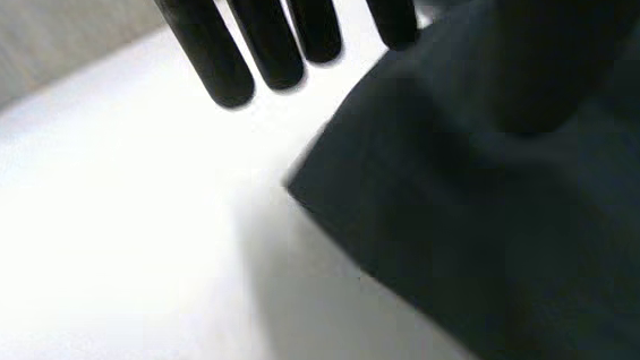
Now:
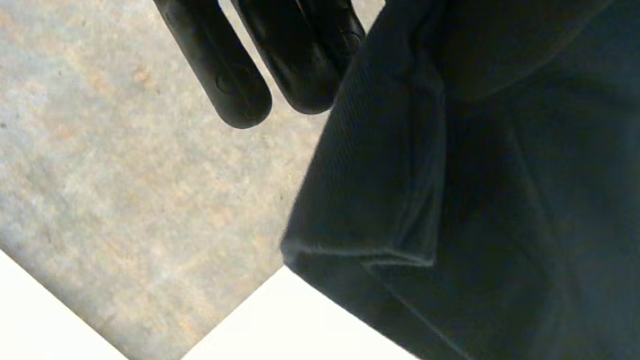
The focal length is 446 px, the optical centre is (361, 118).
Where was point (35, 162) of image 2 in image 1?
out of view
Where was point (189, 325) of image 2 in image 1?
[27, 68]
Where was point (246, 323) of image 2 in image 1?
[97, 77]
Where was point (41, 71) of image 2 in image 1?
out of view
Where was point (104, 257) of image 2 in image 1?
out of view
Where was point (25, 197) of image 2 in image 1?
out of view
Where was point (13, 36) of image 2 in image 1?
out of view
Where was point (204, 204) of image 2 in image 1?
out of view
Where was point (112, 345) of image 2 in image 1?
out of view
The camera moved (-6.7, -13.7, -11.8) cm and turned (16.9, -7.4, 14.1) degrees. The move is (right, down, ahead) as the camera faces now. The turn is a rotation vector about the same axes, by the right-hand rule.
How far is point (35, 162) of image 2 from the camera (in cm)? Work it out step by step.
Match in image 1: out of view, so can't triangulate
Depth by eye: about 67.2 cm
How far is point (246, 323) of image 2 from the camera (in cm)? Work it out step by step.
Match in image 1: (97, 77)
Lens distortion: small
Corrected for the turn = (97, 77) rotated by (-16.9, 7.4, -14.1) degrees = (176, 265)
Disparity in x = 176 - 246 = -70 px
Pixels from centre = 176 - 361 = -185 px
Depth = (focal length * move right - pixels from centre * move ahead) / disparity = (446 * (-6.7) - (-185) * (-11.8)) / (-70) = (-2988.2 - 2183) / (-70) = -5171.2 / (-70) = 73.9 cm
